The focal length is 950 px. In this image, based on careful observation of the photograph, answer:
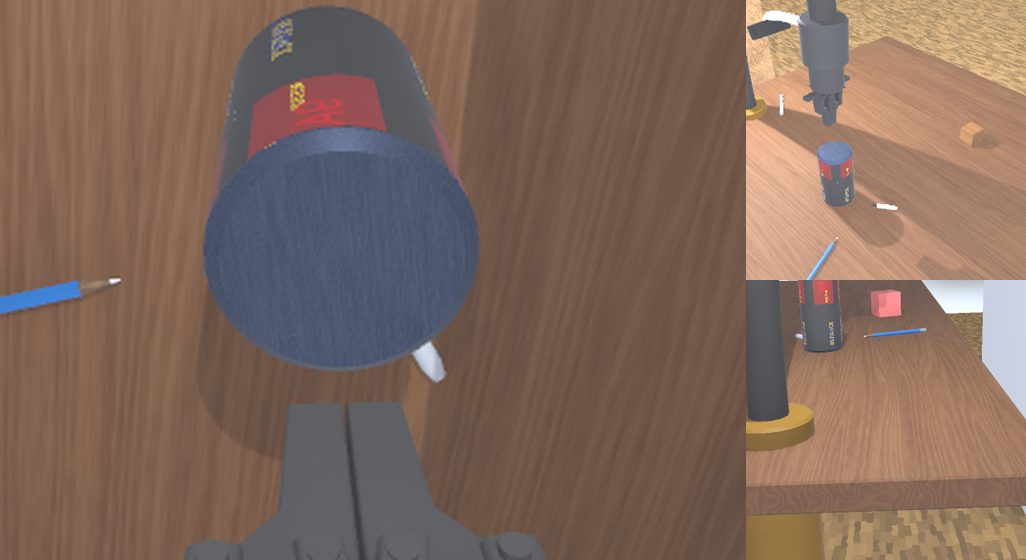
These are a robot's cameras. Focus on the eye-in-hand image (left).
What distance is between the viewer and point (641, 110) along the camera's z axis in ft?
1.124

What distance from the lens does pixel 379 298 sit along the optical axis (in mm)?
231

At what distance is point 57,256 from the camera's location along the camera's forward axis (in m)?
0.354

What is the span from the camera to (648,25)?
0.327 m

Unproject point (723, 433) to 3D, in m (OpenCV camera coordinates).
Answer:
(0.143, 0.061, 0.418)

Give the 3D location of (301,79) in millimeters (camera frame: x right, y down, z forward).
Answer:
(-19, -53, 246)

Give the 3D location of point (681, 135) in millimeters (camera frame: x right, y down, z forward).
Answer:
(110, -52, 349)

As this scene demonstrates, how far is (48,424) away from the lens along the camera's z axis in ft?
1.289

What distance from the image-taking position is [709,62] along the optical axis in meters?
0.336

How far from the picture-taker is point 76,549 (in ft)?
1.403

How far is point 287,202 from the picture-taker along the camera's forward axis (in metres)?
0.216

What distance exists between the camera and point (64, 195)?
13.46 inches
